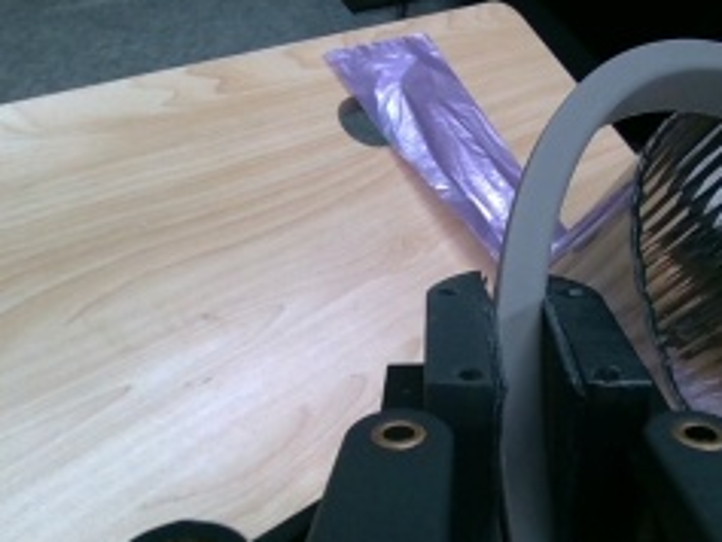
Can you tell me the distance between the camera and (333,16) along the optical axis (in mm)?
1573

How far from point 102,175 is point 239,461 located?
0.626 feet

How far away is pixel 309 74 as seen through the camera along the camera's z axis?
52.0 cm

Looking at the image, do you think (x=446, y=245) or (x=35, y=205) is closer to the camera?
(x=35, y=205)

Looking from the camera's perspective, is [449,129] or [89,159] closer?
[89,159]

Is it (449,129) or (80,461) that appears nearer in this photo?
(80,461)

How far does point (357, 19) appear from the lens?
62.99 inches

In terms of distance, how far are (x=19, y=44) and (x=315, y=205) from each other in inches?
40.56

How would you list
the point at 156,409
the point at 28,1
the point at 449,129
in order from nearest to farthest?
1. the point at 156,409
2. the point at 449,129
3. the point at 28,1

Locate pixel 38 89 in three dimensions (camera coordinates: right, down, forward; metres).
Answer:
(-0.543, -0.308, 1.218)

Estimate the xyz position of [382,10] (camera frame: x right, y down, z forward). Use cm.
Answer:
(5.8, -63.4, 164.1)

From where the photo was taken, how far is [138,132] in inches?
17.44

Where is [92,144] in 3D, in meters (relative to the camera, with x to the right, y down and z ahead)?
(-0.160, -0.076, 0.428)

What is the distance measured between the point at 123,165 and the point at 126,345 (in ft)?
0.39

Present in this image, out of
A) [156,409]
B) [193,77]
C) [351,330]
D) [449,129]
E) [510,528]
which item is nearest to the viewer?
[510,528]

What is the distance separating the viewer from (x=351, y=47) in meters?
0.55

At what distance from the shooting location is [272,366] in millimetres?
393

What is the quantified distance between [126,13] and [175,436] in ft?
4.00

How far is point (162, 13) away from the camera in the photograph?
1401 mm

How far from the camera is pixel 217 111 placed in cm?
47.3

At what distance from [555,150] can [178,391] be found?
29.4 centimetres

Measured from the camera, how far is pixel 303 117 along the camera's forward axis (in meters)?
0.50

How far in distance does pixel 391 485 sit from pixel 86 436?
31.8 cm
